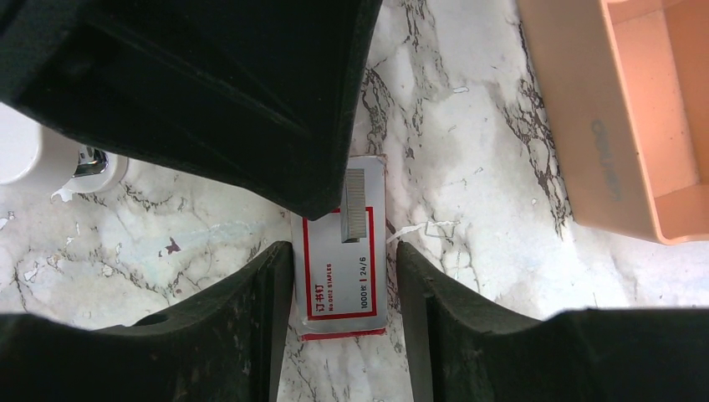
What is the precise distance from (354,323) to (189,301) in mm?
73

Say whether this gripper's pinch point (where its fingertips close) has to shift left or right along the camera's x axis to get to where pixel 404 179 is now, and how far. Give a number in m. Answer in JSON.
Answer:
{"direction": "right", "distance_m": 0.026}

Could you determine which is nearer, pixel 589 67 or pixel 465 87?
pixel 589 67

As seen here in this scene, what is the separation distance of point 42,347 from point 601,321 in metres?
0.05

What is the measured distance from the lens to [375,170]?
144 millimetres

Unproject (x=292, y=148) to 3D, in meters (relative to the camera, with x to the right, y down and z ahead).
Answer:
(-0.016, -0.013, 0.088)

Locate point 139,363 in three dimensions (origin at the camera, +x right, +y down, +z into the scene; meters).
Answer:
(-0.030, 0.022, 0.049)

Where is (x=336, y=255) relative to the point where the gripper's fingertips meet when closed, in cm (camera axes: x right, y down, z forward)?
(-0.3, 0.1, -0.9)

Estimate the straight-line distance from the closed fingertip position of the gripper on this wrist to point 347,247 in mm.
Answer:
9

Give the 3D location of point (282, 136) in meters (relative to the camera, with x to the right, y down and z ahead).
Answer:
(-0.017, -0.015, 0.084)

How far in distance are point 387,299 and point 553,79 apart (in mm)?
111

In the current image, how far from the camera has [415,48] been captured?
0.15 metres

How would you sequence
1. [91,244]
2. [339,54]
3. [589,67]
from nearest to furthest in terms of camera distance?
1. [339,54]
2. [589,67]
3. [91,244]

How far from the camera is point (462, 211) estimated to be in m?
0.16

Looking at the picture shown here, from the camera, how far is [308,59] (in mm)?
71

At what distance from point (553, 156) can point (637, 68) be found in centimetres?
5.2

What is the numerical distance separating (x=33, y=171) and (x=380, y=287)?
4.66 inches

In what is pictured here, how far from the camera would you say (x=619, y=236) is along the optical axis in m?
0.17

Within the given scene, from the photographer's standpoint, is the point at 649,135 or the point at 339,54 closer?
the point at 339,54

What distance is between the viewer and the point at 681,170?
162mm

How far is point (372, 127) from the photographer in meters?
0.15

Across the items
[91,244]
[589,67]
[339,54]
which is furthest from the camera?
[91,244]

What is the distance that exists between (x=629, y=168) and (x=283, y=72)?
121 mm

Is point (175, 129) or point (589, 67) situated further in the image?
point (589, 67)

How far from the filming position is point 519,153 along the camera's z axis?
0.16 metres

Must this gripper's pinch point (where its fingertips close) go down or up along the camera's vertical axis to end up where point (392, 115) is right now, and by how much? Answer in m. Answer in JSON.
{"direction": "up", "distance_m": 0.056}

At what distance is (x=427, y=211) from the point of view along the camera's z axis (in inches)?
6.18
